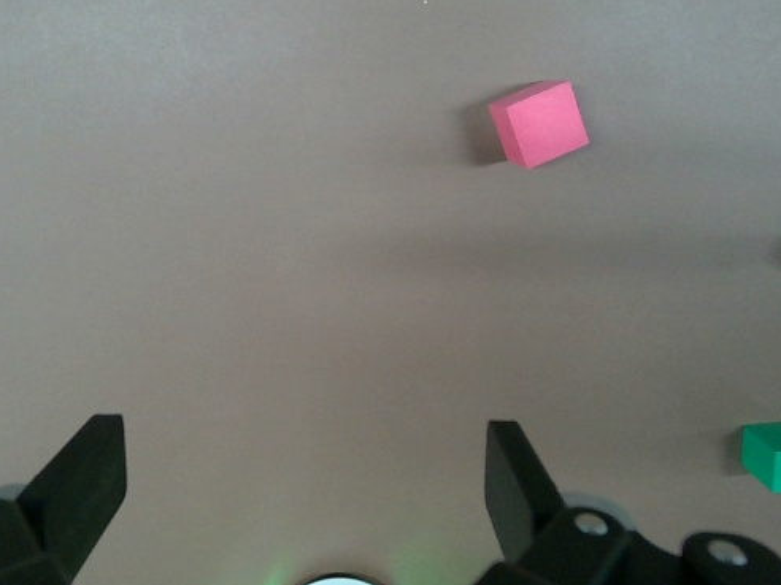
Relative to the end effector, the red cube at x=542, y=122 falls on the right.
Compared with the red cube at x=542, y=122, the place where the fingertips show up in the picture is lower.
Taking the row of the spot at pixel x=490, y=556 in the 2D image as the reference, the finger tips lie above it.
